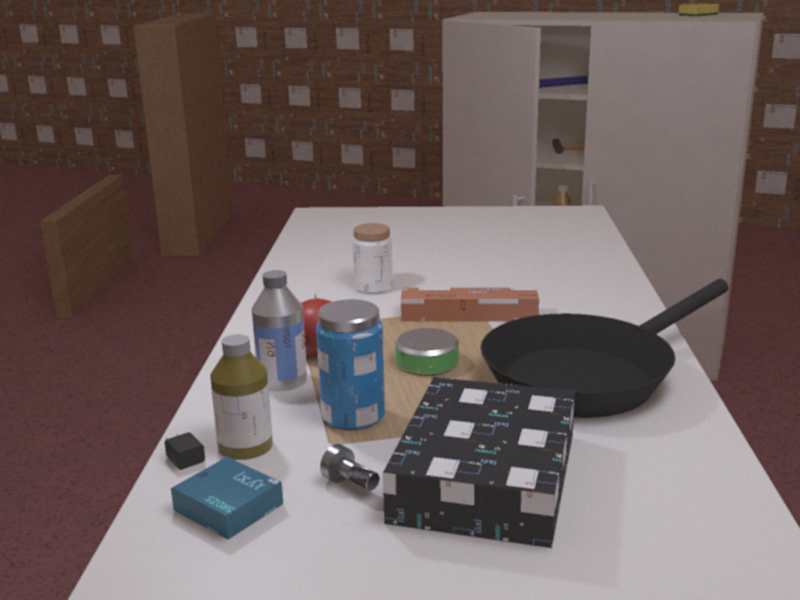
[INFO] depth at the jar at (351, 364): 100.5 centimetres
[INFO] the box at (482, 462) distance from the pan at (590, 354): 40.2 centimetres
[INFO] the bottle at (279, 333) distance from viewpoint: 111.0 centimetres
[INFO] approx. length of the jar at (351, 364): 14.9 centimetres
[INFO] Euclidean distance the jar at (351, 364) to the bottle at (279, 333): 14.4 centimetres
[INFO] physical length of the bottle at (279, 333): 15.4 centimetres
